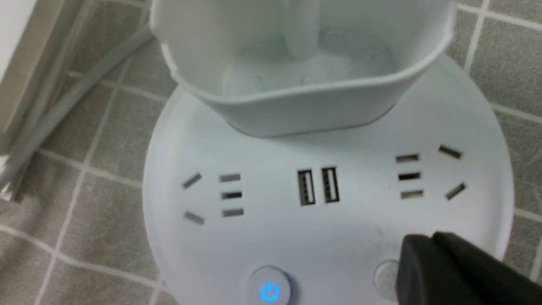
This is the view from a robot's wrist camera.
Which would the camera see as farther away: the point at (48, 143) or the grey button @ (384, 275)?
Of the point at (48, 143) and the grey button @ (384, 275), the one with the larger depth is the point at (48, 143).
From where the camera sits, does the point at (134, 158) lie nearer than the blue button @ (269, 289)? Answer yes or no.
no
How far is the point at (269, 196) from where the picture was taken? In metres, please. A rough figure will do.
Seen from the camera, the point at (269, 196) lies at a depth of 0.14 metres.
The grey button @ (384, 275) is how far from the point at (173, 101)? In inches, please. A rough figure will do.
The point at (173, 101) and the grey button @ (384, 275) are 4 inches apart.
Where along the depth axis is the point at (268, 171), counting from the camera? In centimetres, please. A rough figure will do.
The point at (268, 171) is at a depth of 15 centimetres.
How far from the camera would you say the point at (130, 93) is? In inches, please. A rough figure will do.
The z-distance from the camera to the point at (130, 93) is 7 inches.
